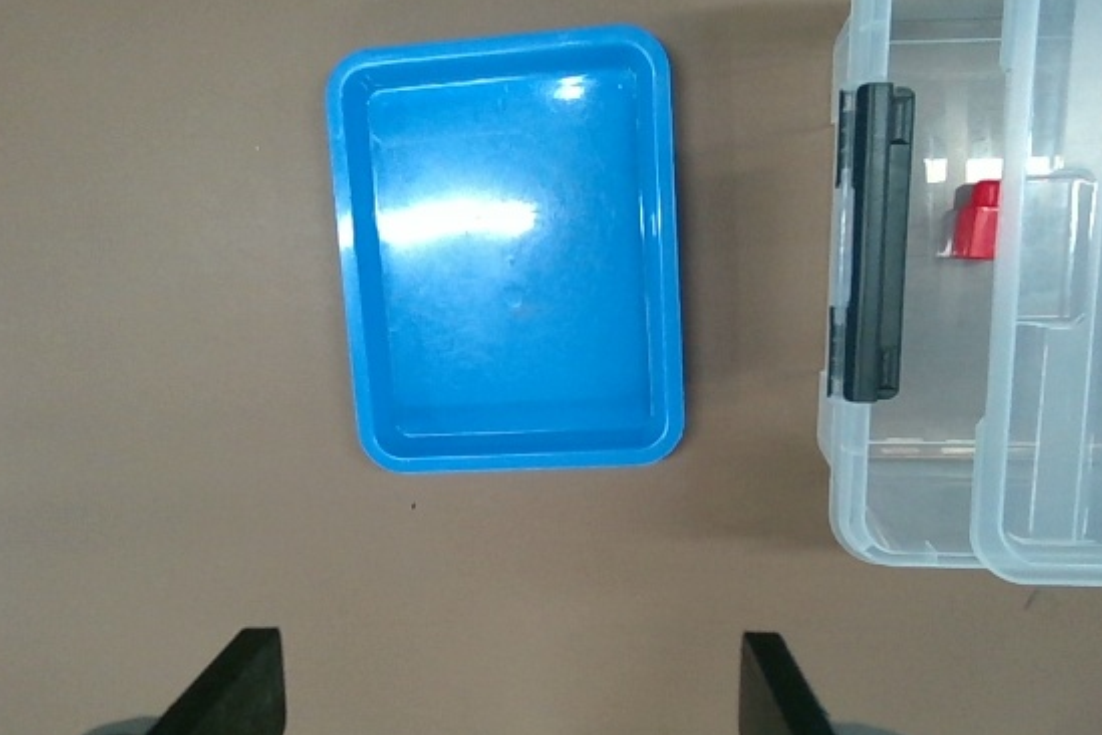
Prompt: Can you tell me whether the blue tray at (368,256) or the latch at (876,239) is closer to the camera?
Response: It looks like the latch is nearer.

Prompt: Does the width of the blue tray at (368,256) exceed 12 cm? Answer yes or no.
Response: yes

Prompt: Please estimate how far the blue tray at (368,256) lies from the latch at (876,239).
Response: Roughly 38.6 cm in a straight line.

